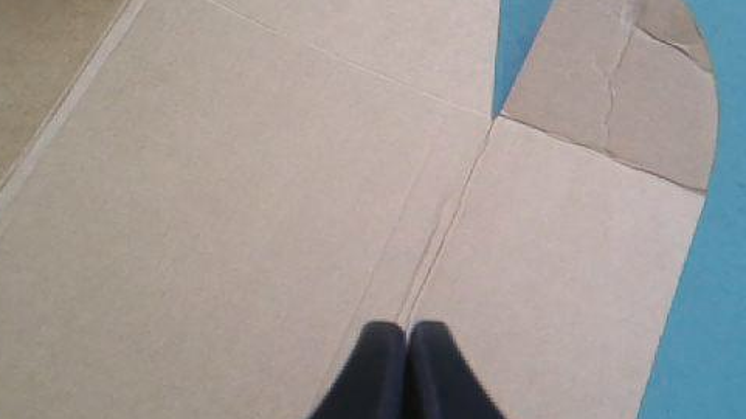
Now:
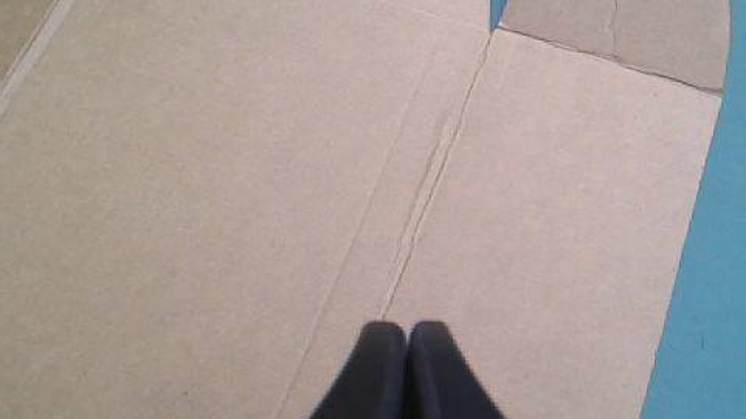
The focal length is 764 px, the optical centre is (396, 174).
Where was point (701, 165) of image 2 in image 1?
[682, 261]
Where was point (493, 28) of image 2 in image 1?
[496, 116]
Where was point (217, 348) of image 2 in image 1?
[222, 414]
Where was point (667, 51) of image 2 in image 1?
[656, 148]
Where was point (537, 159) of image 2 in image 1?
[529, 246]
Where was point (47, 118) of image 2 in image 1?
[71, 181]
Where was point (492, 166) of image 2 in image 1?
[487, 251]
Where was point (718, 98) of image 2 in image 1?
[702, 198]
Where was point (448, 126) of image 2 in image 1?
[448, 209]
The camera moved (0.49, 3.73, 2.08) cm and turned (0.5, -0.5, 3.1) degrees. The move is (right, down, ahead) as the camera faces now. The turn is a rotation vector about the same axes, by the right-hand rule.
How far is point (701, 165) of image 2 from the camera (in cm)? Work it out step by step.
Same point in image 1: (682, 261)
Lens distortion: small
Without the rotation = (682, 261) rotated by (-0.5, 0.5, -3.1) degrees = (694, 252)
Disparity in y = 252 − 165 = 87 px
Pixels from centre = 252 − 174 = 78 px
Depth = (focal length × move down − pixels from centre × move ahead) ÷ disparity = (764 × 3.73 − 78 × 2.08) ÷ 87 = (2849.72 − 162.24) ÷ 87 = 2687.48 ÷ 87 = 30.9 cm
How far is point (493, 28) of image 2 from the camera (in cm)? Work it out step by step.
Same point in image 1: (496, 116)
Lens distortion: small
Without the rotation = (496, 116) rotated by (-0.5, 0.5, -3.1) degrees = (500, 117)
Disparity in y = 117 − 28 = 89 px
Pixels from centre = 117 − 174 = -57 px
Depth = (focal length × move down − pixels from centre × move ahead) ÷ disparity = (764 × 3.73 − (-57) × 2.08) ÷ 89 = (2849.72 − (-118.56)) ÷ 89 = 2968.28 ÷ 89 = 33.4 cm
